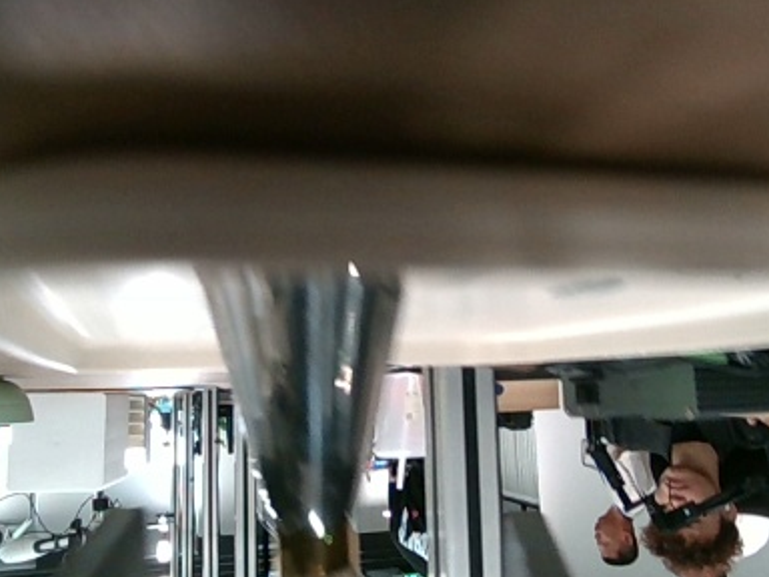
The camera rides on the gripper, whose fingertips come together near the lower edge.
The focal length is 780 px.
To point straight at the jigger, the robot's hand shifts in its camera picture up.
